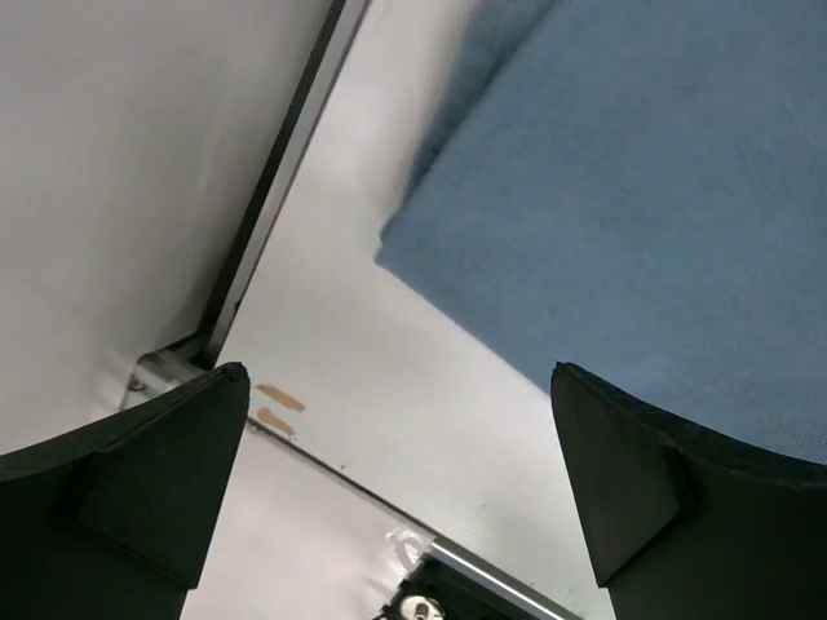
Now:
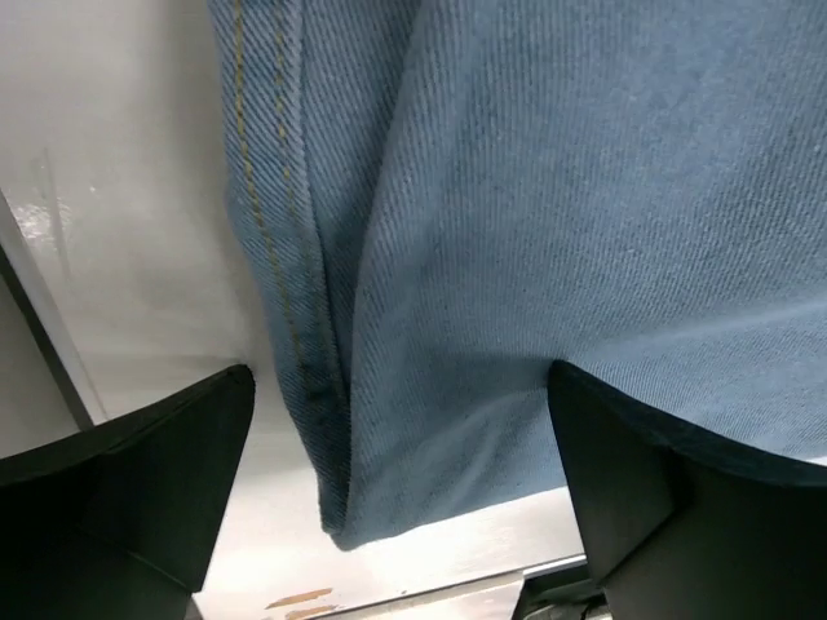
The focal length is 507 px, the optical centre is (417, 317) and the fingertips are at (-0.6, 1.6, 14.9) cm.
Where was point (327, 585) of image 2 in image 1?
[305, 400]
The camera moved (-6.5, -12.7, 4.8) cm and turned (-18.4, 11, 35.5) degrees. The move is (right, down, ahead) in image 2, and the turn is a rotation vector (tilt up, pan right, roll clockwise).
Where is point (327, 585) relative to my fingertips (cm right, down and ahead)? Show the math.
Match in image 1: (305, 400)
Lens distortion: small
Without the rotation = (305, 400) rotated by (18.4, -11, -35.5) degrees = (230, 328)
Parallax in y = 328 - 585 = -257 px
Pixels from centre = 328 - 317 = 11 px
Depth = (focal length * move down - pixels from centre * move ahead) / parallax = (507 * (-12.7) - 11 * 4.8) / (-257) = (-6438.9 - 52.8) / (-257) = -6491.7 / (-257) = 25.3 cm
Right of the camera = (x - centre x) * depth / focal length = (327 - 417) * 25.3 / 507 = -4.5 cm
Down from the camera = (y - centre y) * depth / focal length = (585 - 317) * 25.3 / 507 = 13.4 cm
From the fingertips = (right, down, depth) - fingertips = (-4.5, 13.4, 25.3) - (-0.6, 1.6, 14.9) = (-3.9, 11.8, 10.4) cm
Is that point where the fingertips would close? no
